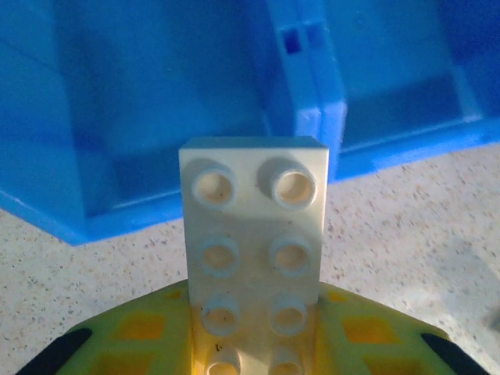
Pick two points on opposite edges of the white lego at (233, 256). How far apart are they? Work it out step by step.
Real size ≈ 3.2 cm
Edges: (187, 256), (319, 256)
Size in the image = 319 - 187 = 132 px
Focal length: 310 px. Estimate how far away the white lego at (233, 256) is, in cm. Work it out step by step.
Depth = focal length × real size / size in the image = 310 × 3.2 / 132 = 7.5 cm
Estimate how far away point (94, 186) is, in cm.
20.8
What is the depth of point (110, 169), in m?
0.24
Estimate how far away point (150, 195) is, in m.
0.24
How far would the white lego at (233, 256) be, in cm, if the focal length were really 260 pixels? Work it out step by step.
Depth = focal length × real size / size in the image = 260 × 3.2 / 132 = 6.3 cm
